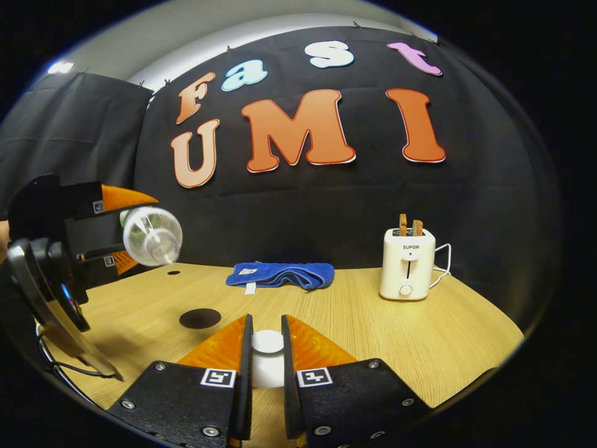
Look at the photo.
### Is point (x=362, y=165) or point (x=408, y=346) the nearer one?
point (x=408, y=346)

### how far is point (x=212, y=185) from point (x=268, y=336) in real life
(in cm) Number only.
64.9

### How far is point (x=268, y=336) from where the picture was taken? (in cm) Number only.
11.3

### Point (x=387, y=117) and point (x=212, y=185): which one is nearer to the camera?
point (x=387, y=117)

